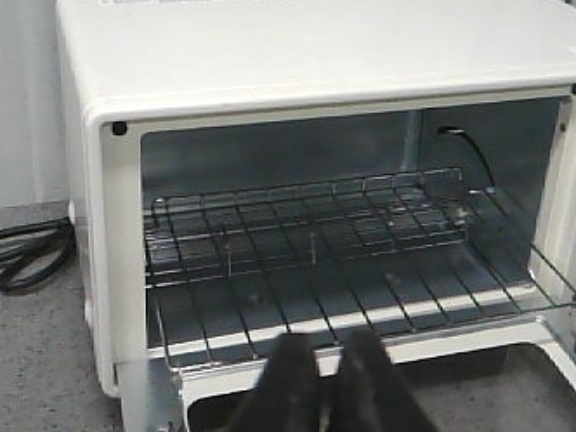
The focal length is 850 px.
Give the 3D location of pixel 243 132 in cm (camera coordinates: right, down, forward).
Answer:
(-3.3, -6.2, 63.9)

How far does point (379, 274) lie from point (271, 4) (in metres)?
0.200

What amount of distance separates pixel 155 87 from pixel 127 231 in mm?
77

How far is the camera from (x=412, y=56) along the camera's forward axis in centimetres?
49.7

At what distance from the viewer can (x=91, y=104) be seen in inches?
16.40

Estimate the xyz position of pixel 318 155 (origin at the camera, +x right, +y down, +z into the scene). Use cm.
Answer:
(2.4, -4.8, 67.1)

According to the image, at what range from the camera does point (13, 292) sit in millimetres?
628

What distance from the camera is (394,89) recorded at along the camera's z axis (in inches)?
17.79

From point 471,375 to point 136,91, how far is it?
0.291 metres

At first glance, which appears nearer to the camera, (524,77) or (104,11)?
(524,77)

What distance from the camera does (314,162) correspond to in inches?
26.48

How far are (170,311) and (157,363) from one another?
50 mm

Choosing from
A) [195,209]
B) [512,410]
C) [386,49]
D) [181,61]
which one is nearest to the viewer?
[181,61]

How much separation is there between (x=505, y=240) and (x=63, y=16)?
0.338 meters

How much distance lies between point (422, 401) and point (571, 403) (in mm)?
93

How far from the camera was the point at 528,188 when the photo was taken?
581 mm

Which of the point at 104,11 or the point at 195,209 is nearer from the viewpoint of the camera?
the point at 104,11

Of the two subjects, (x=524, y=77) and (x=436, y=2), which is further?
(x=436, y=2)

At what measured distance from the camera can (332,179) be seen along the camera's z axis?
68.6 centimetres

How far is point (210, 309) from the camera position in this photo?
0.551 metres

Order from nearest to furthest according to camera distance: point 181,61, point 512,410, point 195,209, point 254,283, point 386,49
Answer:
point 181,61 → point 386,49 → point 512,410 → point 254,283 → point 195,209

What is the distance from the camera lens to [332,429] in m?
0.100

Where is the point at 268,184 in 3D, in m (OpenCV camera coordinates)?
(-0.016, -0.025, 0.670)
